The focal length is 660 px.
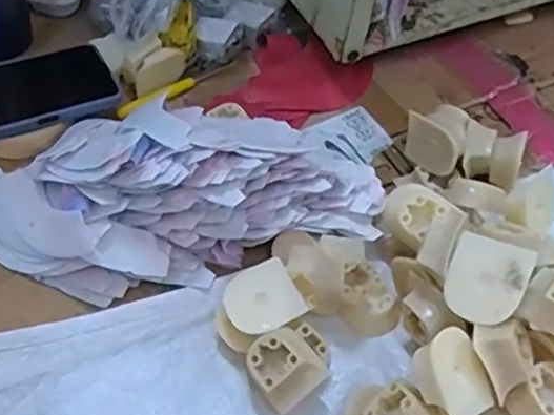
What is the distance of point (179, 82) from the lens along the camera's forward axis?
0.59 meters

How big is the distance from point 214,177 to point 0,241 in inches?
6.82

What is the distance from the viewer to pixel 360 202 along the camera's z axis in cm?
48.2

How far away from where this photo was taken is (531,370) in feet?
1.33

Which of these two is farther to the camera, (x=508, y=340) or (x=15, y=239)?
(x=15, y=239)

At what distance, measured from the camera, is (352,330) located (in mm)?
478

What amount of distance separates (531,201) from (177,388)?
27.1cm

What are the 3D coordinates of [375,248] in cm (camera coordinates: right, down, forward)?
(7.2, 3.1, 51.6)

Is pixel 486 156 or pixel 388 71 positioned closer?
pixel 486 156

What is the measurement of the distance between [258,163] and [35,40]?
1.001 ft

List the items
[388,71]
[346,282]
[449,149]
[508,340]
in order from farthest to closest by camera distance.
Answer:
[388,71], [449,149], [346,282], [508,340]

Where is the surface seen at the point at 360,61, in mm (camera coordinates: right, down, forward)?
(72, -132, 613)

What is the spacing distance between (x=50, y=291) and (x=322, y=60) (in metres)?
0.32

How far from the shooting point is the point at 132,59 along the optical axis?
559 mm

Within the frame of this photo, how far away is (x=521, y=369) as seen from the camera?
0.40m

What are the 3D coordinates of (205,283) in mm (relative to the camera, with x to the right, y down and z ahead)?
(-53, 55, 474)

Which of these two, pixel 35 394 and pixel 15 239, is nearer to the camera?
pixel 35 394

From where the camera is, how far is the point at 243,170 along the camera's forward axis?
44.2 centimetres

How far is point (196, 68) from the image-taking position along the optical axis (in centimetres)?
61.1

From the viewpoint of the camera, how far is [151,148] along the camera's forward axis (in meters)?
0.44

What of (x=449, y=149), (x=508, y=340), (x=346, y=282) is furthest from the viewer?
(x=449, y=149)

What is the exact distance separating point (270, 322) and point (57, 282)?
15.6 centimetres

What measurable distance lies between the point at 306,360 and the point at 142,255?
0.435 feet
